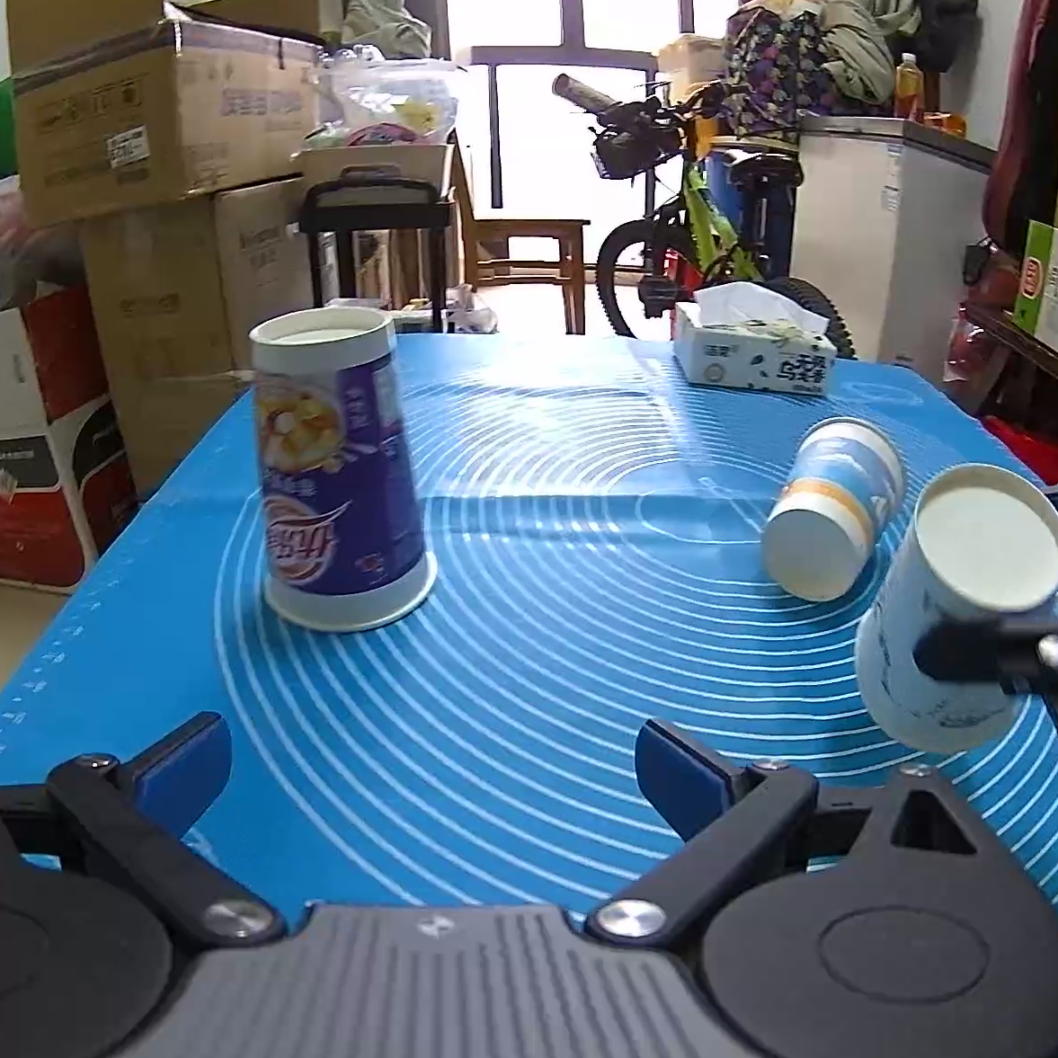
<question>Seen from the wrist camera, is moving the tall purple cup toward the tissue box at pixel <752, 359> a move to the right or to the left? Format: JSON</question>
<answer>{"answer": "right"}</answer>
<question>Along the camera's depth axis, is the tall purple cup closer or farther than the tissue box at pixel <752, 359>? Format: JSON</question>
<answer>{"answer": "closer"}</answer>
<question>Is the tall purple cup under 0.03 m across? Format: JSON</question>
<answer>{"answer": false}</answer>
